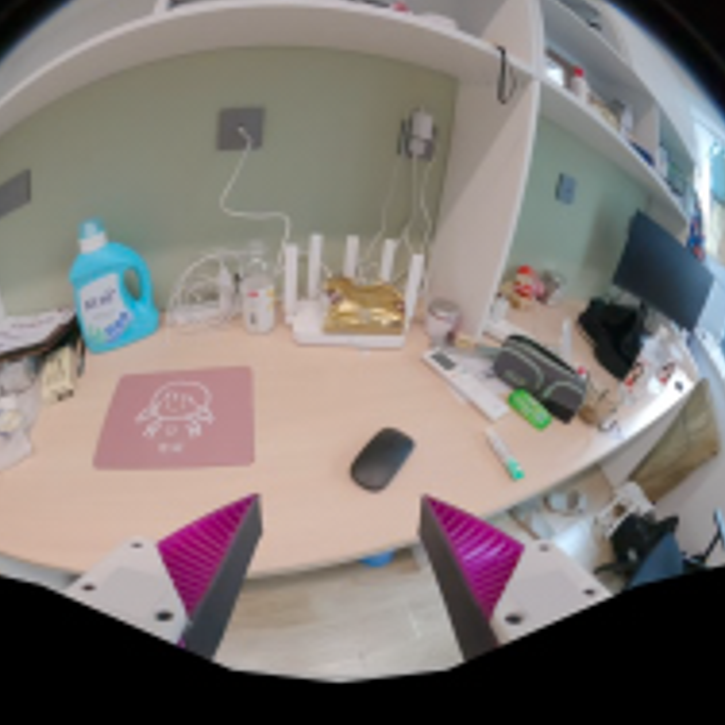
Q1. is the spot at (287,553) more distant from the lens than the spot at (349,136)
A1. Nope

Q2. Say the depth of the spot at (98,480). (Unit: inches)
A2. 13.6 inches

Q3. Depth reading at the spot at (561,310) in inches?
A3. 39.2 inches

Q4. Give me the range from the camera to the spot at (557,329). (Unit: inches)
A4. 34.4 inches

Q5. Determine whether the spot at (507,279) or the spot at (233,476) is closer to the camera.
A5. The spot at (233,476)

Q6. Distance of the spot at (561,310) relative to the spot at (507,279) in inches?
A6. 10.0 inches

